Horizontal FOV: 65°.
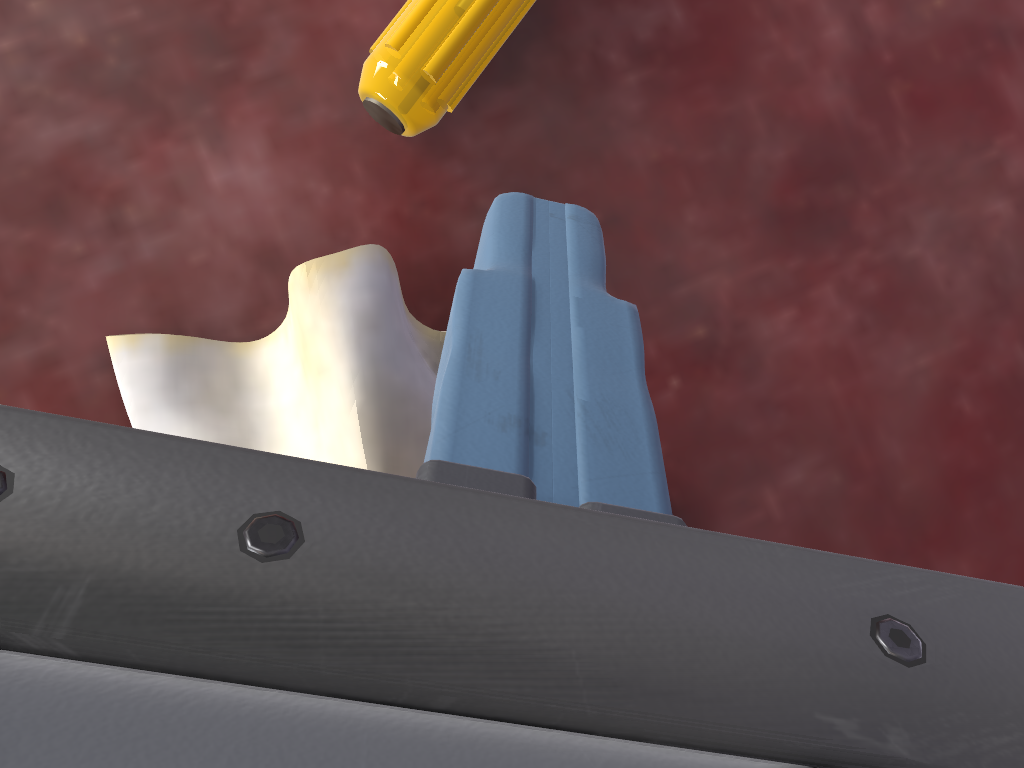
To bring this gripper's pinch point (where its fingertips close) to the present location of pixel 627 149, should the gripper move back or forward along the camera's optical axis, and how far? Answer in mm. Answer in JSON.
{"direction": "forward", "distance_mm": 48}

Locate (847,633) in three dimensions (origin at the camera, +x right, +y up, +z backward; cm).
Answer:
(2.7, -2.0, -6.5)

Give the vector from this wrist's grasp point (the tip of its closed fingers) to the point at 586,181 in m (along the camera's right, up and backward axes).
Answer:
(0.014, 0.024, -0.046)

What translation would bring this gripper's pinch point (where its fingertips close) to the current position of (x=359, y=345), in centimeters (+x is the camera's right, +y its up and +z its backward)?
(-3.4, -1.8, -0.5)

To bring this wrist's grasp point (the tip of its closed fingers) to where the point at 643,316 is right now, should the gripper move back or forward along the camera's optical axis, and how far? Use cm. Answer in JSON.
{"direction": "forward", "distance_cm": 4.6}

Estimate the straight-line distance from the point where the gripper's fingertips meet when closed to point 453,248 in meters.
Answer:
0.04

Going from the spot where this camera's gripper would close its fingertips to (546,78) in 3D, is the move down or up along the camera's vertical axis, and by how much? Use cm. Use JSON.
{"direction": "up", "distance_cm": 4.9}

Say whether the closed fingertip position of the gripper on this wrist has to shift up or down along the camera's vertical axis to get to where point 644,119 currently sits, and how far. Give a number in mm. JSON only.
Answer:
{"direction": "up", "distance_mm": 40}

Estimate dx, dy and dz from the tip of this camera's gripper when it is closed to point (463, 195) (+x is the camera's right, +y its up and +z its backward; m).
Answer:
(-0.016, 0.019, -0.042)

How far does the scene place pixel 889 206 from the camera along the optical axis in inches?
8.13

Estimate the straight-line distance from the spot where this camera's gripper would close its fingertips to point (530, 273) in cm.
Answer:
3.0

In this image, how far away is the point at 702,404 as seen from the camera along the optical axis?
0.20 meters

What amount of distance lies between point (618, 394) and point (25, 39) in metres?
0.17

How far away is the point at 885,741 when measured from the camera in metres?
0.06

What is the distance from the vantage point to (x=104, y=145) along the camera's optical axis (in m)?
0.18

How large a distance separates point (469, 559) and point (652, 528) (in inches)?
0.66

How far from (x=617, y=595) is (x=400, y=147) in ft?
0.50

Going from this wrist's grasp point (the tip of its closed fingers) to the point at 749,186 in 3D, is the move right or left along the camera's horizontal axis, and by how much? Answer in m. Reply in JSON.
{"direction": "right", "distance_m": 0.055}

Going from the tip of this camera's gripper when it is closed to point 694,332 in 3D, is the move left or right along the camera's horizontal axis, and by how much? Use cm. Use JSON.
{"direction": "right", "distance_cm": 4.0}

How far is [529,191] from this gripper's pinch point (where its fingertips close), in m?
0.05
